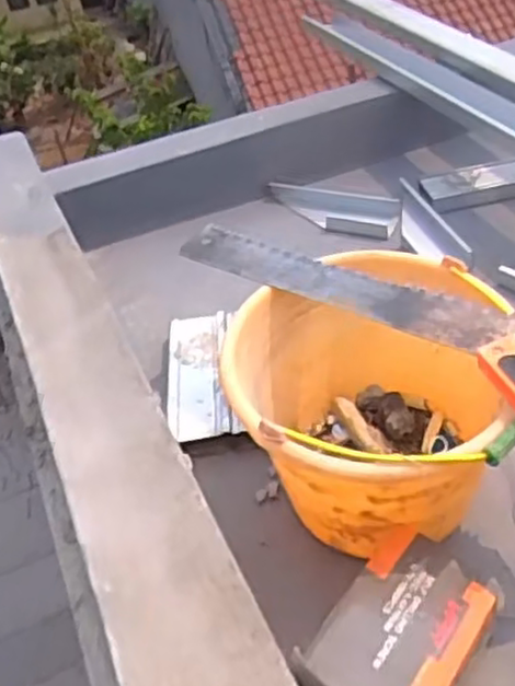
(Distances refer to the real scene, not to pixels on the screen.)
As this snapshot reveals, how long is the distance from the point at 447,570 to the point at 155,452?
281 millimetres

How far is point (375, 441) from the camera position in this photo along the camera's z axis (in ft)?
2.970

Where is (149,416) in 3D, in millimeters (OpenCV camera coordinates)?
(-96, 62, 733)

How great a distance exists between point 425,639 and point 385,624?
3.5 cm

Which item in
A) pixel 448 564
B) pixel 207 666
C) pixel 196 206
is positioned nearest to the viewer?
pixel 207 666

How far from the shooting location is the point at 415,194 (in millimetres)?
1276

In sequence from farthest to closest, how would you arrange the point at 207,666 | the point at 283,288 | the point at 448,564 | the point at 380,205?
the point at 380,205 > the point at 283,288 > the point at 448,564 > the point at 207,666

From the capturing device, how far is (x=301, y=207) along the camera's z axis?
133.1cm

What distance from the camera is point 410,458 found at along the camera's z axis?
64.7 centimetres

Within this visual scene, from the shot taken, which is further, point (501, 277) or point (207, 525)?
point (501, 277)

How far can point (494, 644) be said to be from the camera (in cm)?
74.5

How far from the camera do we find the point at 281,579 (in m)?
0.857

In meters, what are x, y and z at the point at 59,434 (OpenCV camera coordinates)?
(-0.175, 0.077, 0.730)

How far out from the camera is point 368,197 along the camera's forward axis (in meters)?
1.289

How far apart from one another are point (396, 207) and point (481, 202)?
0.149 m

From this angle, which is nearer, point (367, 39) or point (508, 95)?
point (508, 95)

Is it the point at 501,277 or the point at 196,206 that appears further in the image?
the point at 196,206

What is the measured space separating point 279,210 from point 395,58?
1.321 ft

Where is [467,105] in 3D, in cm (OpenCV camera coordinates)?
(35.9, -40.5, 121.1)

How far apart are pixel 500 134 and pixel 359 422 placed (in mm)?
545

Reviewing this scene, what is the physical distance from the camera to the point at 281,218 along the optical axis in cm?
132.3

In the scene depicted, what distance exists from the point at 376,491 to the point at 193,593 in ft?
0.626

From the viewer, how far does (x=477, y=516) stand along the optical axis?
2.777 feet
